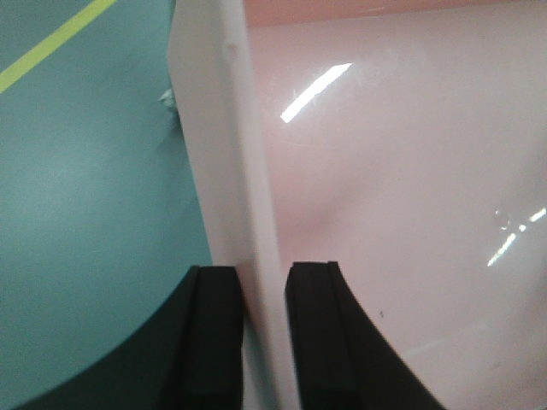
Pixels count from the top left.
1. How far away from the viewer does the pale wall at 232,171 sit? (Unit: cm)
11.4 cm
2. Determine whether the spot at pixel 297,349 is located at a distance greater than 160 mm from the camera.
no
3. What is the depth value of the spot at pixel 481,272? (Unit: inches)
9.0 in
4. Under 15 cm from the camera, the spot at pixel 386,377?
yes
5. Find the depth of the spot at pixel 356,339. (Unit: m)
0.079 m
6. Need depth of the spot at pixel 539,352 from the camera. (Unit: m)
0.232 m
